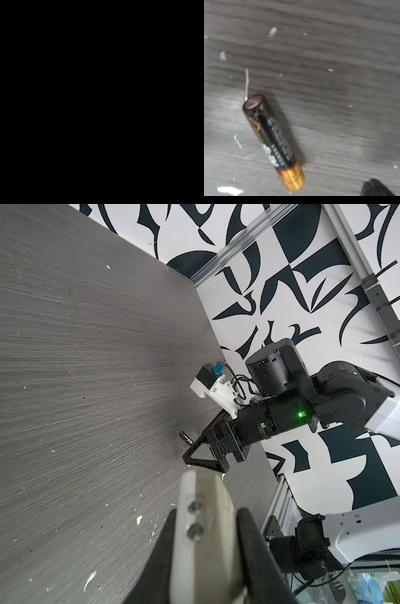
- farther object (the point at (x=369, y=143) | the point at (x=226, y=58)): The point at (x=369, y=143)
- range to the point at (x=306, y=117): 10.5cm
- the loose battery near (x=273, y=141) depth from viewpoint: 9.7cm
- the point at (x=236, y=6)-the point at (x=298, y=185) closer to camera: The point at (x=236, y=6)
